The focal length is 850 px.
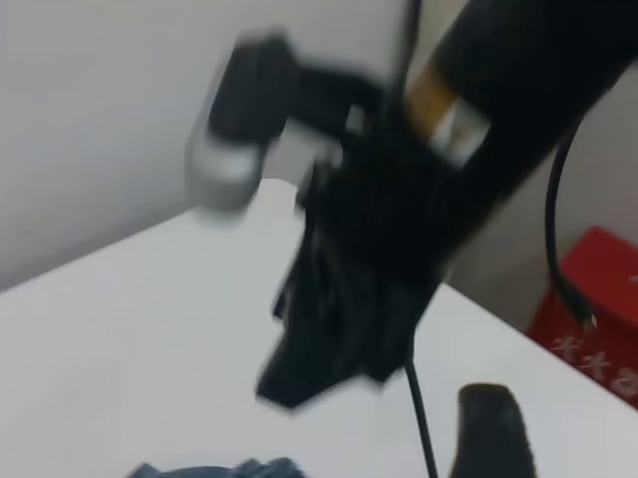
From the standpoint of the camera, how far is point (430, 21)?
1456mm

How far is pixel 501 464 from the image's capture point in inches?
3.90

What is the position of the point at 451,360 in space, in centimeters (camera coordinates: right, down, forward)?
(14.2, 13.2, 90.5)

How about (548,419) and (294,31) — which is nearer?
(548,419)

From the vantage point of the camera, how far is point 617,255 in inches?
66.86

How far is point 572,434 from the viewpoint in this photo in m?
0.85

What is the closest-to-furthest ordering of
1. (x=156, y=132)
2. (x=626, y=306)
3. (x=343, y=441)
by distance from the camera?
(x=343, y=441) → (x=156, y=132) → (x=626, y=306)

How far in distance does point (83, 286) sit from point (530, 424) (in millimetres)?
484

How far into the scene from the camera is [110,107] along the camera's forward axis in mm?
999

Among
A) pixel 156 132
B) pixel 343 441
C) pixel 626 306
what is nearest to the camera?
pixel 343 441

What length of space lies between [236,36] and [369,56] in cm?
38.8

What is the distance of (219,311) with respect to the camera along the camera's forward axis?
91.9cm

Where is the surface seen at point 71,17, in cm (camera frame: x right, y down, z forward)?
(-24.8, -22.4, 88.7)

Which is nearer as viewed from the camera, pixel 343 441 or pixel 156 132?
pixel 343 441

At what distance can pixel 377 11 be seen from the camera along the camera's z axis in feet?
4.58

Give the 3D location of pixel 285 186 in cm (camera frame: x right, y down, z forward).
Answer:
(-4.6, -7.1, 115.2)

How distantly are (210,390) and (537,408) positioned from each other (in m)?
0.34

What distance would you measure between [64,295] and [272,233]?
270 mm

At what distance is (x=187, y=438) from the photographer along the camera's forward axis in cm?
76.8

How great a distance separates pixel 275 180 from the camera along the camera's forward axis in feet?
3.80

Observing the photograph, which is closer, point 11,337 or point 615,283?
point 11,337

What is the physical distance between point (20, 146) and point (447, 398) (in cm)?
51.8

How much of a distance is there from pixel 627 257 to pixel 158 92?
3.478ft
